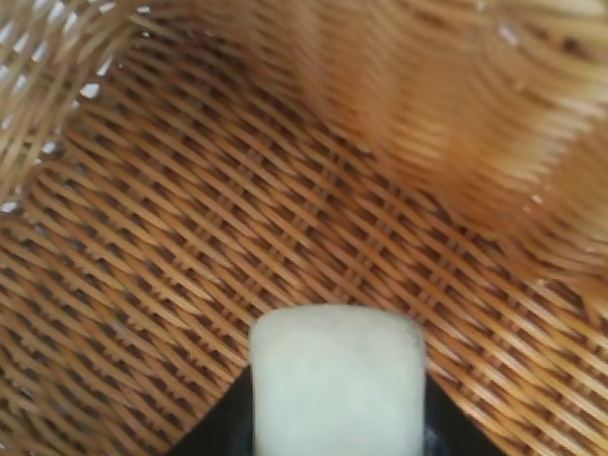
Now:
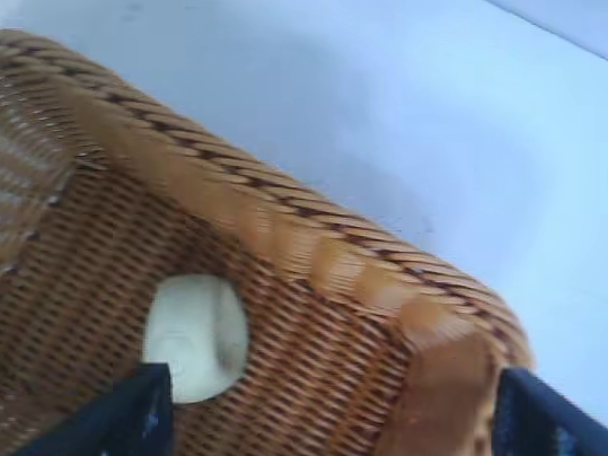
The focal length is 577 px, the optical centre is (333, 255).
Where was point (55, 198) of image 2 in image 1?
[93, 88]
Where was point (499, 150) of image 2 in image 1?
out of view
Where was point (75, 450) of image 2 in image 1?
on the gripper
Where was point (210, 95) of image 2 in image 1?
out of view
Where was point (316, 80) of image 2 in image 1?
out of view
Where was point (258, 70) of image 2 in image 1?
out of view
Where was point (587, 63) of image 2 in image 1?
out of view
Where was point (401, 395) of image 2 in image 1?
out of view
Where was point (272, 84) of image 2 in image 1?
out of view
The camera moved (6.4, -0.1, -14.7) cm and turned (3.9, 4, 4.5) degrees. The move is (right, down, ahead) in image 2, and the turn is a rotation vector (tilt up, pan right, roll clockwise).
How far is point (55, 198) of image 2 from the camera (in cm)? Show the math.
Same point in image 1: (93, 88)
Lens distortion: small
Without the rotation = (93, 88) rotated by (-3.9, -4, -4.5) degrees = (37, 146)
Parallax in y = 146 − 198 = -52 px
Pixels from centre = 146 − 255 = -109 px
Depth = (focal length × move down − pixels from centre × move ahead) ÷ parallax = (577 × (-0.1) − (-109) × (-14.7)) ÷ (-52) = (-57.7 − 1602.3) ÷ (-52) = -1660 ÷ (-52) = 31.9 cm
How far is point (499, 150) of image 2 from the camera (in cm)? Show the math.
Same point in image 1: out of view, so can't triangulate
Estimated depth ≈ 31.8 cm
